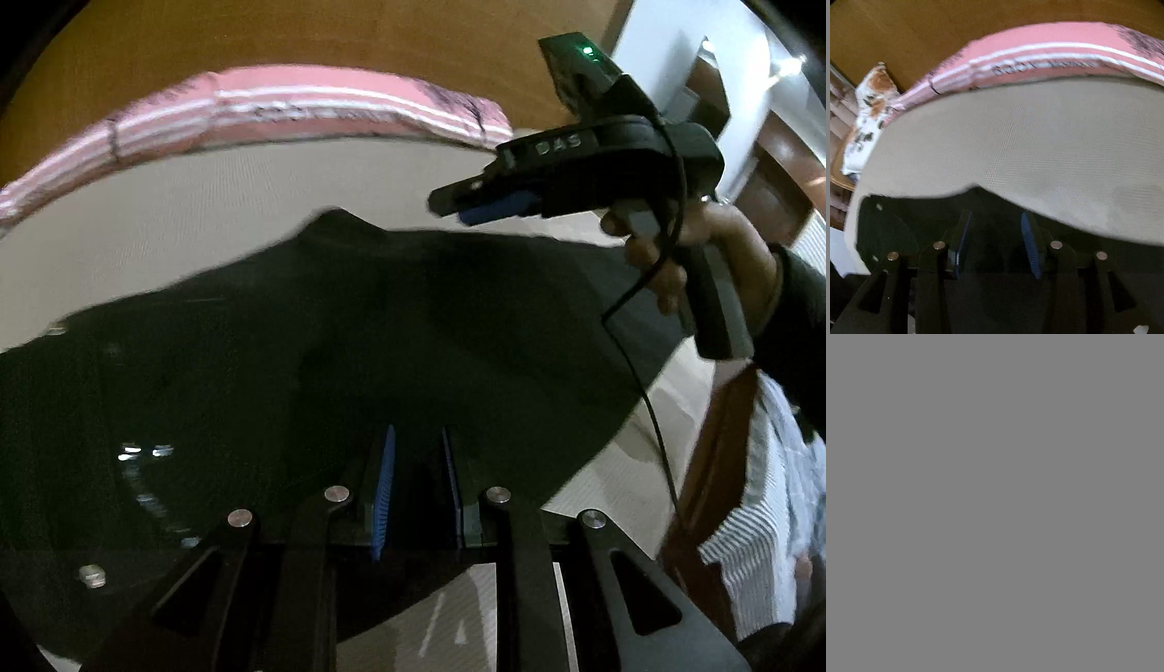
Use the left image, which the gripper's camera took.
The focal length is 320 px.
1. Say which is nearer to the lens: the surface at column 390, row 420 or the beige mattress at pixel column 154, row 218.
the surface at column 390, row 420
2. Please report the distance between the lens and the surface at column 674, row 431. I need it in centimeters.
22.4 cm
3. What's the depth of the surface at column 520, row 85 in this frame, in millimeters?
537 mm
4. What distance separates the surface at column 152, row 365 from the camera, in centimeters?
12.2 cm
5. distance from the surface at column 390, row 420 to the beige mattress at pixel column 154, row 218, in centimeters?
27.2 cm
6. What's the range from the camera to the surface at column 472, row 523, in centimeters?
6.9 cm
